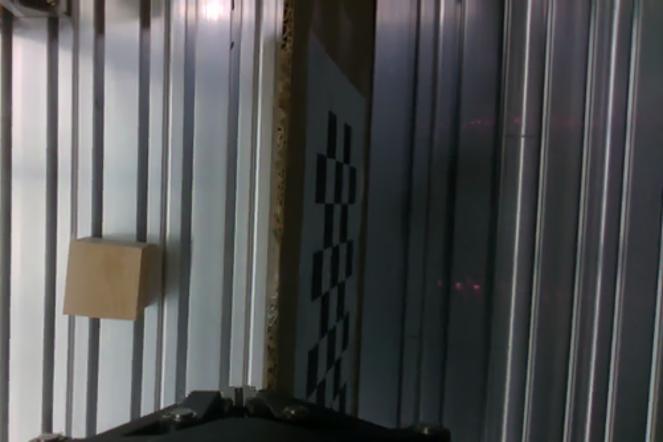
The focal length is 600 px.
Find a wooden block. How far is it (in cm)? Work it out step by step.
Location: (106, 293)
Opposite edges: (66, 274), (147, 282)
Size in the image = √((147 − 66)² + (282 − 274)²) = 81 px
Physical size ≈ 6.4 cm
Distance from the camera = focal length × physical size ÷ size in the image = 600 × 6.4 ÷ 81 = 47.4 cm
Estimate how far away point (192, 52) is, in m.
0.531
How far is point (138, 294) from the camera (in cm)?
48.5
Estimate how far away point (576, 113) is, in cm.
54.3
